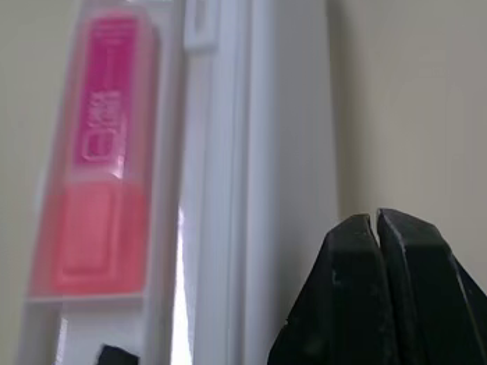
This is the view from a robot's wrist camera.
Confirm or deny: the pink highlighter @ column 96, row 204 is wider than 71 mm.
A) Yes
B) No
B)
